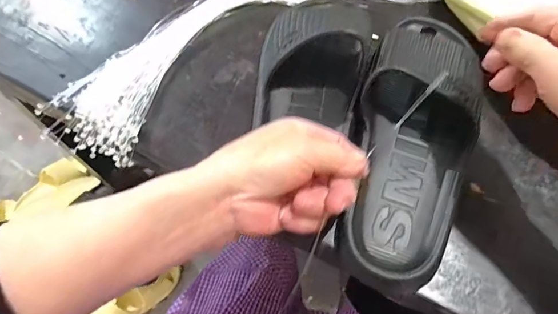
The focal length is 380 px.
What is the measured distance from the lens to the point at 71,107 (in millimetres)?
385

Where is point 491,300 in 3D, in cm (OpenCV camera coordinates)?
(16.6, 11.1, 29.8)

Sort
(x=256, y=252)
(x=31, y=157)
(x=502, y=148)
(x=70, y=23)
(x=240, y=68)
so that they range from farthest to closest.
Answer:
1. (x=31, y=157)
2. (x=256, y=252)
3. (x=70, y=23)
4. (x=240, y=68)
5. (x=502, y=148)

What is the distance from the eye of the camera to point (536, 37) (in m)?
0.24

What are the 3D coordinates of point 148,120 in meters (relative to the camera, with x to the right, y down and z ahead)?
(-0.128, -0.037, 0.387)

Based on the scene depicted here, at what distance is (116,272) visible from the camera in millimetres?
248

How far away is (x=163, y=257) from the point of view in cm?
25.0

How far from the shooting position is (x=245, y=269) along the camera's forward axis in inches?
26.22

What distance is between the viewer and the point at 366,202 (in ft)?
1.05

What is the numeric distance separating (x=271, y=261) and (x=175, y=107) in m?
0.37

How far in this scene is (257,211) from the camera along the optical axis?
0.25 meters

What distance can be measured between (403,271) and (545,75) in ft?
0.55

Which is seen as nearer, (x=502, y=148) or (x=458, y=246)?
(x=458, y=246)

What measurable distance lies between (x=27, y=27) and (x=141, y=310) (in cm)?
87.7

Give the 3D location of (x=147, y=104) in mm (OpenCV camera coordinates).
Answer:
(-132, -54, 395)

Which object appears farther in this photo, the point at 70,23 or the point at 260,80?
the point at 70,23

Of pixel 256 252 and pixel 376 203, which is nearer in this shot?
pixel 376 203

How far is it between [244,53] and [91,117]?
167 mm

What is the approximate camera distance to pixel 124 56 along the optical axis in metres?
0.41

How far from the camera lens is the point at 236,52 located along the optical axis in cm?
42.3

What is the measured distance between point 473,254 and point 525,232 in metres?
0.07

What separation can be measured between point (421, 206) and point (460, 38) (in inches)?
7.25

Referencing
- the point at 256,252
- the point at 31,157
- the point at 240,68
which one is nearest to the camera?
the point at 240,68
